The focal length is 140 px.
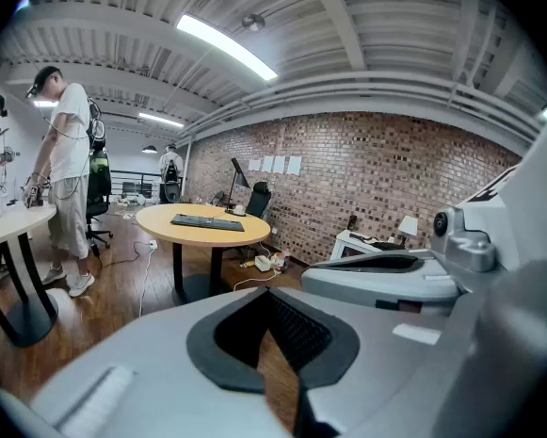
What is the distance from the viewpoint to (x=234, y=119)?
123.75 inches

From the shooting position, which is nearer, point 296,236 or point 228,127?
point 296,236

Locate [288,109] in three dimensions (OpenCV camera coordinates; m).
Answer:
(0.296, -1.998, 2.225)

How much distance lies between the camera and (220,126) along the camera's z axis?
3505 millimetres

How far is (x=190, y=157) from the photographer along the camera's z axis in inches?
184.80

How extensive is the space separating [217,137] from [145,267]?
3789 mm

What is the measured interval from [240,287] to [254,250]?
905 millimetres

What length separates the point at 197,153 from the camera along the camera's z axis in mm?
4352

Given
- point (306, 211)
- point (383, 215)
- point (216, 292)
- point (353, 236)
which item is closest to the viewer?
point (216, 292)

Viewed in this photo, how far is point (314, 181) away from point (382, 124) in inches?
49.11

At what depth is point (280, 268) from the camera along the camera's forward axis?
1865 millimetres

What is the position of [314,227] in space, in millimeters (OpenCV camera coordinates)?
(614, 125, 2068)

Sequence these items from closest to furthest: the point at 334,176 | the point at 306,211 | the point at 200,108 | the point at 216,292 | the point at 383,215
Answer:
1. the point at 216,292
2. the point at 383,215
3. the point at 334,176
4. the point at 306,211
5. the point at 200,108

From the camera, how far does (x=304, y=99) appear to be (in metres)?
2.013

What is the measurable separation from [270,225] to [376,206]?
167.1 cm

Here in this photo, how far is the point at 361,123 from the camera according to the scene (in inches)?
62.31

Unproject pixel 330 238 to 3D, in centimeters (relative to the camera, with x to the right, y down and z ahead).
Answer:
(81.3, 27.9, 193.5)

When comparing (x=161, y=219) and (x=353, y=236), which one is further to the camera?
(x=353, y=236)

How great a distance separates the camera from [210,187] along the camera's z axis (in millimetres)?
3777

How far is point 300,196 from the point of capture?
2.187 m

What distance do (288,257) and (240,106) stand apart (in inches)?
118.21

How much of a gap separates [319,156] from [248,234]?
1.734m

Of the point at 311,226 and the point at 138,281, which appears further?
the point at 311,226
